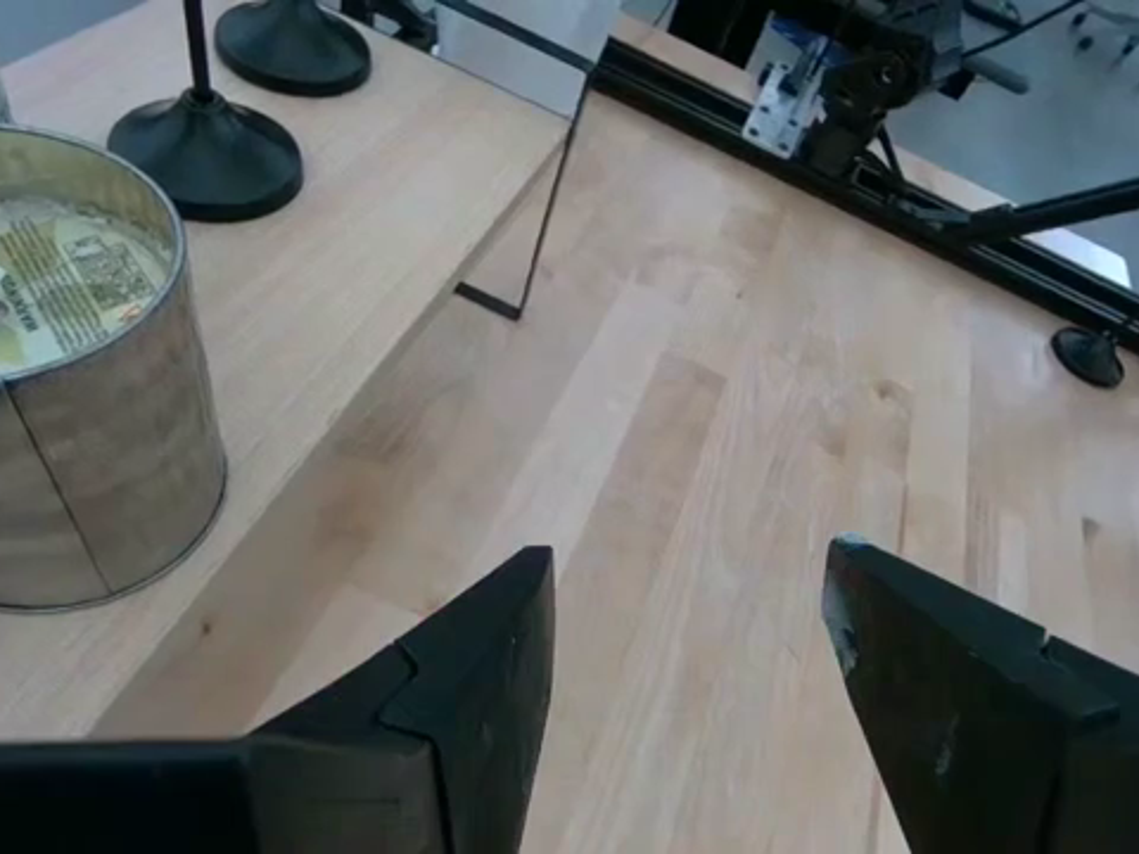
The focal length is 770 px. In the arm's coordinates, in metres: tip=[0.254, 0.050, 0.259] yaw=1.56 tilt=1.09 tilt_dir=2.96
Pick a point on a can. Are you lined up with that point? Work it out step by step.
Can: at (41, 466)
Going straight down, the gripper lands: below the picture
Offset right in the picture ≈ -0.111 m
Offset up in the picture ≈ 0.037 m
Picture right, in the arm's axes = (cos(yaw), sin(yaw)) = (cos(1.56), sin(1.56)) = (0.011, 1.000)
Picture up, in the arm's axes = (-sin(yaw), cos(yaw)) = (-1.000, 0.011)
Move = offset right * picture right + offset up * picture up = -0.111 * (0.011, 1.000) + 0.037 * (-1.000, 0.011) = (-0.038, -0.111) m
Goal = tip + move = (0.254, 0.050) + (-0.038, -0.111) = (0.216, -0.061) m
Distance to move = sqrt((-0.038)^2 + (-0.111)^2) = 0.117 m
Lined up (within 0.02 m)? 0.117 >= 0.02, so no
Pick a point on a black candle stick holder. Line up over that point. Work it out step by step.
Black candle stick holder: at (210, 145)
Going straight down, the gripper lands: below the picture
Offset right in the picture ≈ -0.140 m
Offset up in the picture ≈ 0.210 m
Picture right, in the arm's axes = (cos(yaw), sin(yaw)) = (cos(1.56), sin(1.56)) = (0.011, 1.000)
Picture up, in the arm's axes = (-sin(yaw), cos(yaw)) = (-1.000, 0.011)
Move = offset right * picture right + offset up * picture up = -0.140 * (0.011, 1.000) + 0.210 * (-1.000, 0.011) = (-0.212, -0.138) m
Goal = tip + move = (0.254, 0.050) + (-0.212, -0.138) = (0.042, -0.088) m
Distance to move = sqrt((-0.212)^2 + (-0.138)^2) = 0.253 m
Lined up before the move (within 0.02 m)? 0.253 >= 0.02, so no
